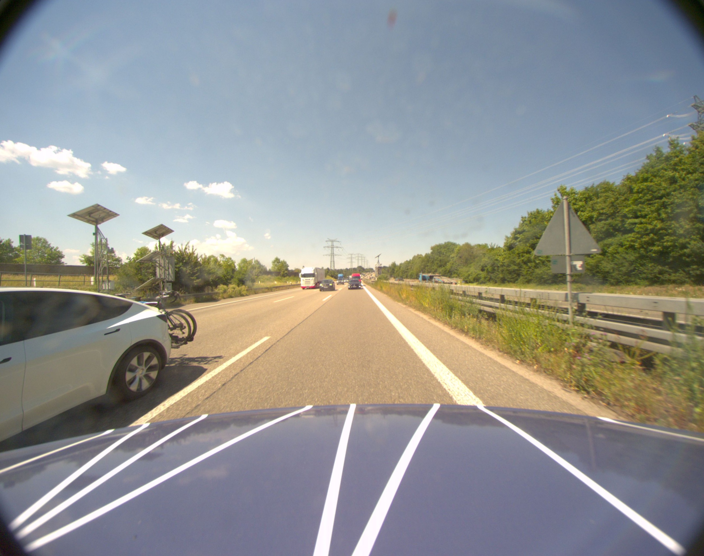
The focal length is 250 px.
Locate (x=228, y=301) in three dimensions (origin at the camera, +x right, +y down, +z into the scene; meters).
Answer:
(-11.23, 1.84, 22.13)

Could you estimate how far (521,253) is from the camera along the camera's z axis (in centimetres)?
3878

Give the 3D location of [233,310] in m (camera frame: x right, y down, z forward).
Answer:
(-7.19, 1.77, 14.84)

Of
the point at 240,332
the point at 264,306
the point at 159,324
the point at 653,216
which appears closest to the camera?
the point at 159,324

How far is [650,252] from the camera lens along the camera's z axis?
22.3m

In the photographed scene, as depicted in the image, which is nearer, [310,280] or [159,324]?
[159,324]

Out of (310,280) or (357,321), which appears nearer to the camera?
(357,321)

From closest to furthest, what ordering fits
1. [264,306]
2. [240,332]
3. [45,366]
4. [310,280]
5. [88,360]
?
1. [45,366]
2. [88,360]
3. [240,332]
4. [264,306]
5. [310,280]

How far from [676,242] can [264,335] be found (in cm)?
3202

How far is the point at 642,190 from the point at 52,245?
3865 inches

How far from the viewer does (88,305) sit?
10.3 ft

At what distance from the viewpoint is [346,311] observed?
1250 cm

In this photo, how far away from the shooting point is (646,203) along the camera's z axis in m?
21.9

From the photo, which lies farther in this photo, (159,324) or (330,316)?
(330,316)

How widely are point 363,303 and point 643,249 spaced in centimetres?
2795

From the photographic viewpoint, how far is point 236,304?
1899cm

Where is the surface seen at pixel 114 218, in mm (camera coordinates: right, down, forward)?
(-16150, -4179, 16685)

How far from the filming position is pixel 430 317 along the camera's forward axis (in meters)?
9.93

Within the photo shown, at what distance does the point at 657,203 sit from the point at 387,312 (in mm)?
28118

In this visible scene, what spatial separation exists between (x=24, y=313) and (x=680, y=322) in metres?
7.52

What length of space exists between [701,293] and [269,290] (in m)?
43.0

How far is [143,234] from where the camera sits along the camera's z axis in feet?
61.3

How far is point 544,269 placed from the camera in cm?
3389
